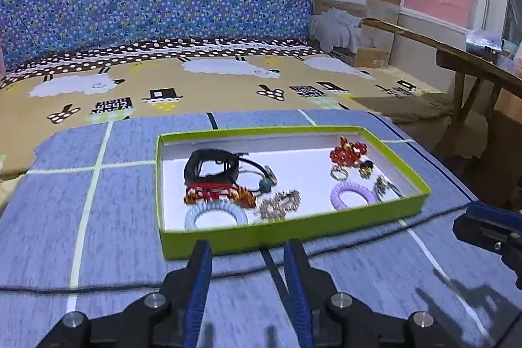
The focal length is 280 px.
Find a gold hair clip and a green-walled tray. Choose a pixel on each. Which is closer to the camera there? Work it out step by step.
Gold hair clip: at (279, 204), depth ≈ 26.9 cm
Green-walled tray: at (295, 223), depth ≈ 21.6 cm
Depths: 21.6 < 26.9
Closer to the camera: green-walled tray
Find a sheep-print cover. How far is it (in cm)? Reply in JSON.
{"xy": [204, 86], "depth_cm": 76.8}
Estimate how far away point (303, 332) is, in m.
0.075
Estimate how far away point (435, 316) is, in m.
0.168
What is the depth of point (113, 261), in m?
0.198
